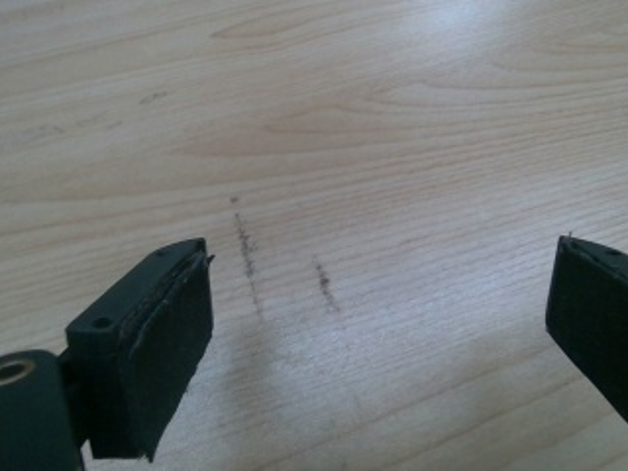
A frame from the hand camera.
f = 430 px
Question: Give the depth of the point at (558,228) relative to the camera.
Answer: 135mm from the camera.

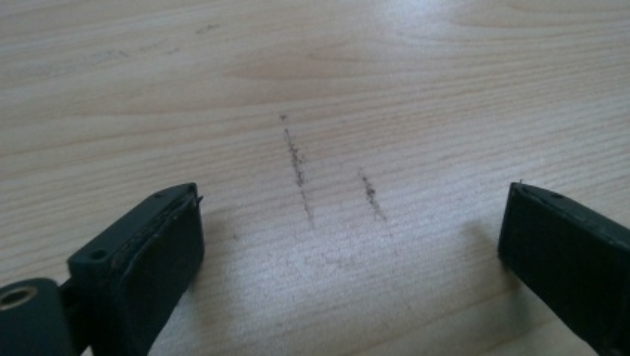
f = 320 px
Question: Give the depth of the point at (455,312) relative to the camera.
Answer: 91mm from the camera.

